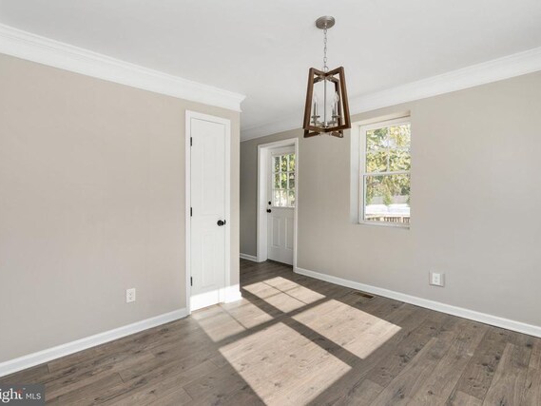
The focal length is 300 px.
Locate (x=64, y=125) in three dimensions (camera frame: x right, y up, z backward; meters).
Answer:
(-1.62, 0.61, -2.44)

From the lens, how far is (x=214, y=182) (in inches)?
133

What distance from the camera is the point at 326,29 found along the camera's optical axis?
6.98ft

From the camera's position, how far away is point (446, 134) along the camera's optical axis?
9.84ft

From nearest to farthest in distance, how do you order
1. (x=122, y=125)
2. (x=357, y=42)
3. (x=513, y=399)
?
(x=513, y=399)
(x=357, y=42)
(x=122, y=125)

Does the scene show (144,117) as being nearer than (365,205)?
Yes

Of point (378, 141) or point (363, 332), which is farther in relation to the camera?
point (378, 141)

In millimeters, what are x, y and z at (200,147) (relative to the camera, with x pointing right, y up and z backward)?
(-748, 590, -3251)

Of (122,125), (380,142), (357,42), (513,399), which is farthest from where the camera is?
(380,142)

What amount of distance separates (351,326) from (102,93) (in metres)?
3.04

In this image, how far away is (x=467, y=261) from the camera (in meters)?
2.88

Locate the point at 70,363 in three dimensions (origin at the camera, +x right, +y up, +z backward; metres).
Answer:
(-1.49, -1.20, -2.32)

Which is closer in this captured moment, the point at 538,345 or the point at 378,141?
the point at 538,345

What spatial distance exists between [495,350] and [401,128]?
240cm

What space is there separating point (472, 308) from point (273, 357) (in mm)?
2043

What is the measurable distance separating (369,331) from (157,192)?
2.36 meters

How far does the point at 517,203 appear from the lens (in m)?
2.58

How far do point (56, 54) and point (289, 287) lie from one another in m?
3.34

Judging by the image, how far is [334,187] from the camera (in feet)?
13.4

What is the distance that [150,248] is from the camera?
114 inches

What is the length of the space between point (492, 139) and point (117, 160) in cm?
341

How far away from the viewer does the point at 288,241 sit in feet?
16.8

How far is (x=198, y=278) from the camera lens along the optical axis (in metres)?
3.30
